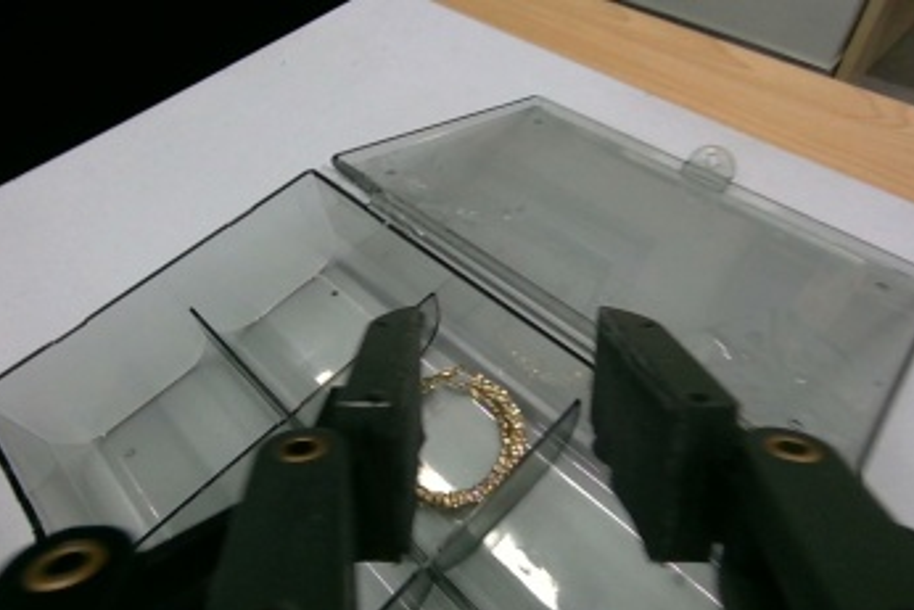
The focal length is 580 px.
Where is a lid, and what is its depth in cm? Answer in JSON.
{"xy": [582, 223], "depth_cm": 22.8}
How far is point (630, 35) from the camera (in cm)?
34.5
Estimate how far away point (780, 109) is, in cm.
29.3
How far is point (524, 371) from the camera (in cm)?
17.6
